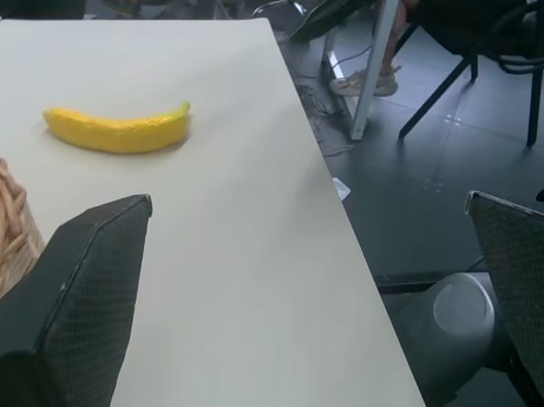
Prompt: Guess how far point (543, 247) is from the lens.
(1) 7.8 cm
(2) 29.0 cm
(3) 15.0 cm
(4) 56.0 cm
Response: 1

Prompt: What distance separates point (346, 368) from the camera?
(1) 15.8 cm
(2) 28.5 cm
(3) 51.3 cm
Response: 2

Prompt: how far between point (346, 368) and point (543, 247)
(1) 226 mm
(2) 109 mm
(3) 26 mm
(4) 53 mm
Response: 1

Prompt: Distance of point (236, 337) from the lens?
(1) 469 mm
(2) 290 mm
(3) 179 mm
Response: 2

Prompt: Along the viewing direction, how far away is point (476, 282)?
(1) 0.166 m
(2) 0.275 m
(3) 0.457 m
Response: 3

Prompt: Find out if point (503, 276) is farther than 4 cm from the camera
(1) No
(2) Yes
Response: 2

